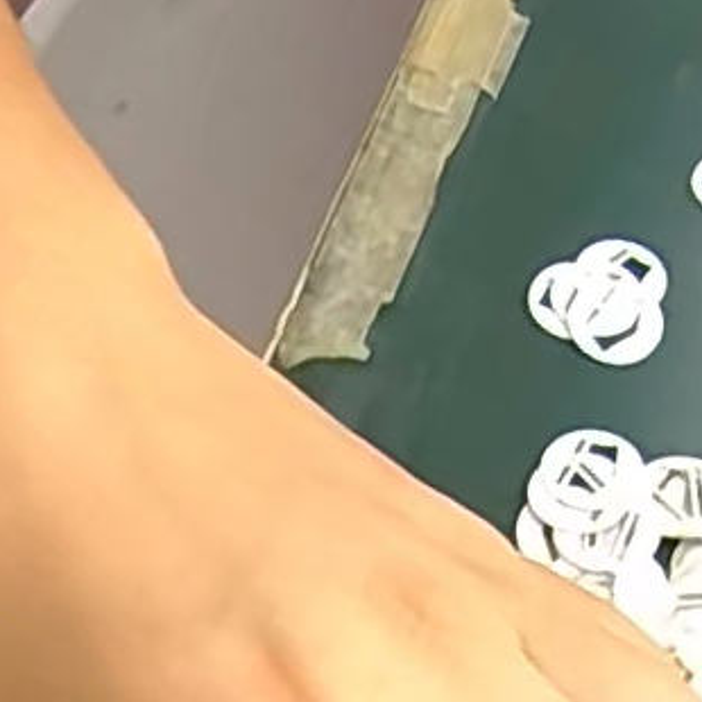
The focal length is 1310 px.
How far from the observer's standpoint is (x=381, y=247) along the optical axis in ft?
0.88

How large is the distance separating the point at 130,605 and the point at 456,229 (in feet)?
0.47

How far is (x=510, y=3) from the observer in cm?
30.6

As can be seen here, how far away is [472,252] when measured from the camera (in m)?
0.27

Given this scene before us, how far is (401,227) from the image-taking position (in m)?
0.27

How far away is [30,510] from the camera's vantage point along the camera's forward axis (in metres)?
0.15

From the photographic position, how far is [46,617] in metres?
0.15

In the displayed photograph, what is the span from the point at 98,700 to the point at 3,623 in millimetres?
15

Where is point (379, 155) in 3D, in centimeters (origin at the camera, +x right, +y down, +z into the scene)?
(0.6, -4.1, 27.9)

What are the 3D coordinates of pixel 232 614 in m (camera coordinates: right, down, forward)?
(-0.013, 0.029, 0.144)

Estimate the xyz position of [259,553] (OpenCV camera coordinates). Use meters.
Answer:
(-0.010, 0.023, 0.151)

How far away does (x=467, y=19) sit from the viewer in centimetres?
30.5

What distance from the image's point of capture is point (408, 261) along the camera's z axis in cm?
26.5

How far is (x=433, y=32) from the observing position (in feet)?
0.99

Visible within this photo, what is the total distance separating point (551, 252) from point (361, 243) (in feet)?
0.13
